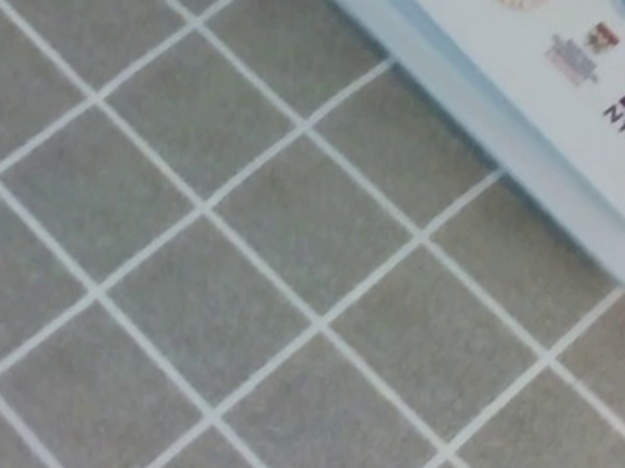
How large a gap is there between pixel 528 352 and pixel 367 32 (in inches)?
4.33

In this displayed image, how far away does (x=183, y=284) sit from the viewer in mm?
310

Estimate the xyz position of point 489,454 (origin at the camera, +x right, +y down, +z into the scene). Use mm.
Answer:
(47, 58, 293)

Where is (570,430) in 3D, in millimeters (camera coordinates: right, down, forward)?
(69, 52, 296)

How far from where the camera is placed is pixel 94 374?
0.30m

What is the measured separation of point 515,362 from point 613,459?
0.04 m

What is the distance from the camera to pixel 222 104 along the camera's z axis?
0.33 m

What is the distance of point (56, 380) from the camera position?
29.8 cm

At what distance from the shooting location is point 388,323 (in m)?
0.31

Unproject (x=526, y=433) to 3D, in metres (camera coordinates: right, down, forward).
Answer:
(0.057, 0.053, 0.295)

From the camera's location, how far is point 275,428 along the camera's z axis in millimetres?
294

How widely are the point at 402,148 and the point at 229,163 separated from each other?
0.167ft

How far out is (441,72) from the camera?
32.7 centimetres

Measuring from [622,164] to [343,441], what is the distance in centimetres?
10.9

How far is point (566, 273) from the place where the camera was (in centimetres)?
31.4

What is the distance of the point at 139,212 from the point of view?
319 millimetres

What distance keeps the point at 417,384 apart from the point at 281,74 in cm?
10.3

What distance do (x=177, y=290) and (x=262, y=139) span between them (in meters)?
0.05
